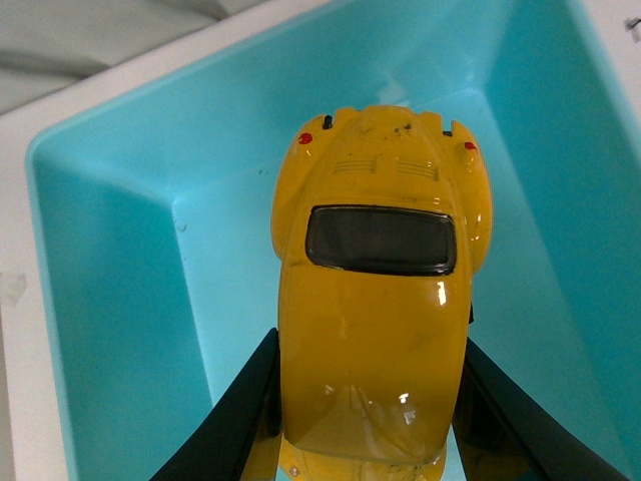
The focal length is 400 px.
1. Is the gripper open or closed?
The gripper is closed around a yellow toy car.
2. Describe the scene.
A gripper with dark fingers holds a shiny yellow toy car with a dark rear window and small red tail lights. Below it is a teal box on a pale surface. Some grey fabric is visible in the top left corner.
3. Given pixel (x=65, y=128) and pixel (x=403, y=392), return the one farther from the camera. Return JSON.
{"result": "pixel (x=65, y=128)"}
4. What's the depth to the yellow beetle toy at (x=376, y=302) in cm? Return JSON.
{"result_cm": 7.1}
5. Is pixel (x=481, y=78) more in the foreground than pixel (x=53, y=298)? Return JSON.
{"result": false}
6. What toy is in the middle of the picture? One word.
Car
